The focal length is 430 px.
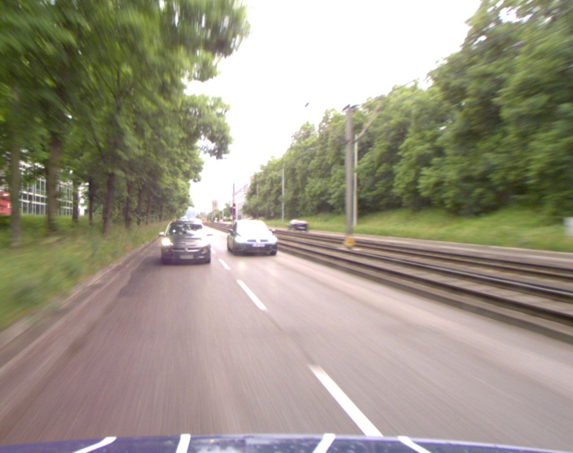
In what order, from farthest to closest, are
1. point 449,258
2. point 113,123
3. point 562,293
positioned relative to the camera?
point 449,258 > point 113,123 > point 562,293

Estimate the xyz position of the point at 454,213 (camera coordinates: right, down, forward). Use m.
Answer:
(12.77, -1.03, 38.53)

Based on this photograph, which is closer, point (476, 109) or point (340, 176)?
point (476, 109)

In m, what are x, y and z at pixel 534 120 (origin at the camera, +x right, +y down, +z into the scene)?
(14.60, -6.59, 30.74)

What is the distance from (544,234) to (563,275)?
15039 mm

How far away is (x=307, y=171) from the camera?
77.8 metres

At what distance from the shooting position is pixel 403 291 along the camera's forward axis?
9.62 meters

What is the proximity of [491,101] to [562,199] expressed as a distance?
12619 millimetres

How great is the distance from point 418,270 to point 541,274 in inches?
135

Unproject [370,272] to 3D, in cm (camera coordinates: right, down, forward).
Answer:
(222, 135, 1333)

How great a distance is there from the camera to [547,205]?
32.6 metres

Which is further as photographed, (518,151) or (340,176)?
(340,176)

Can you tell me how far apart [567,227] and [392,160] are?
23.8m

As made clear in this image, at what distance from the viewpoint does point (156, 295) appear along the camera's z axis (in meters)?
8.96

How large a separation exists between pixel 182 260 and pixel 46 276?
24.0 feet

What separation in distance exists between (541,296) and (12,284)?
32.0 ft

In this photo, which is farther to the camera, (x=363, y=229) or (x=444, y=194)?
(x=363, y=229)

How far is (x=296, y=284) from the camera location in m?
10.8

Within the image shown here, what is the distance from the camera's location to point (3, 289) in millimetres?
5664

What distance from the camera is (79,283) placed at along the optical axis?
769 cm

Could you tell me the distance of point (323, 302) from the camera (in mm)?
8655

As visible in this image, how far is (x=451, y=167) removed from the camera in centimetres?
3902

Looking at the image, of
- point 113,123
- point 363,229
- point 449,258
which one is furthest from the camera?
point 363,229
